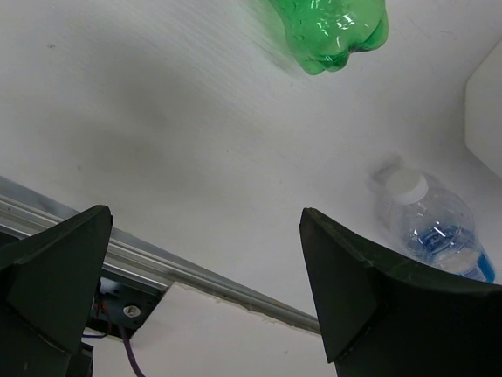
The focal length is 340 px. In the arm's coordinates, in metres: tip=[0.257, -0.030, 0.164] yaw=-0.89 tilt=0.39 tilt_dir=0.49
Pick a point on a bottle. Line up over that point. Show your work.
Bottle: pixel (330, 5)
Where the gripper would land: (196, 104)
Offset right in the image ≈ 0.078 m
Offset up in the image ≈ 0.077 m
Image right, in the arm's axes = (cos(yaw), sin(yaw)) = (cos(-0.89), sin(-0.89)) = (0.629, -0.777)
Image up, in the arm's axes = (-sin(yaw), cos(yaw)) = (0.777, 0.629)
Move = offset right × image right + offset up × image up = 0.078 × (0.629, -0.777) + 0.077 × (0.777, 0.629) = (0.109, -0.012) m
Goal = tip + move = (0.257, -0.030) + (0.109, -0.012) = (0.366, -0.042) m
Distance to move = √(0.109² + (-0.012)²) = 0.110 m
Lined up before the move (within 0.02 m)? 0.110 ≥ 0.02, so no
